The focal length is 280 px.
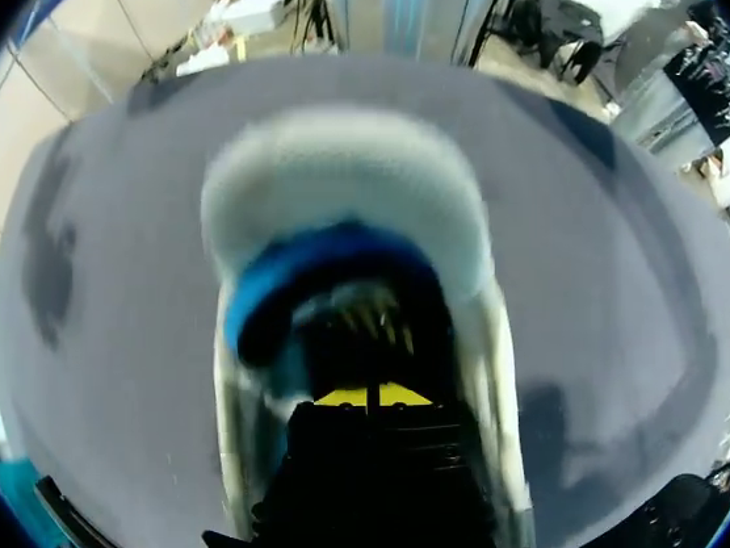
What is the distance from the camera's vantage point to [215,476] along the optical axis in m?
0.121

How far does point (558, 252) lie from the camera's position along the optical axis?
0.150 meters

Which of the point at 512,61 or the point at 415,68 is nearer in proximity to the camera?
the point at 415,68

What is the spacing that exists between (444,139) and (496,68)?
1.718 m

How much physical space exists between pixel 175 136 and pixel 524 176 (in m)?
0.279

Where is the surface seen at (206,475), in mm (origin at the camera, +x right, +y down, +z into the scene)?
(-103, 129, 121)

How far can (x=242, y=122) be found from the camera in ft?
0.571

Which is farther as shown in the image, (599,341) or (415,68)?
(415,68)

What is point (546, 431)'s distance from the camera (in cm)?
12.5

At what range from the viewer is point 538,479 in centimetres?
11.7

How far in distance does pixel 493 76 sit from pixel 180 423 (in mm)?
367

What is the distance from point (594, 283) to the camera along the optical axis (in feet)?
0.476

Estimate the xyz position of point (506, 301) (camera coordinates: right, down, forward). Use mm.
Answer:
(80, 16, 144)

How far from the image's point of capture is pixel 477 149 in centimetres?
16.7

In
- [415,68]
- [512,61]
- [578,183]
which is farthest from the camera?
[512,61]

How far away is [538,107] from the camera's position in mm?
181

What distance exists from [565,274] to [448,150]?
11.3cm

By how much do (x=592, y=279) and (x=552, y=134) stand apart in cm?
12.5

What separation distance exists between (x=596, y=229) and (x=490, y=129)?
4.42 inches

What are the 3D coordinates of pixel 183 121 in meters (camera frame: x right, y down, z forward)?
(-0.162, -0.133, 0.178)

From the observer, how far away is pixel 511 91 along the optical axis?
184mm

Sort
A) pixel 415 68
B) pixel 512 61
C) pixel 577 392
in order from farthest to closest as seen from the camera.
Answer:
pixel 512 61 → pixel 415 68 → pixel 577 392
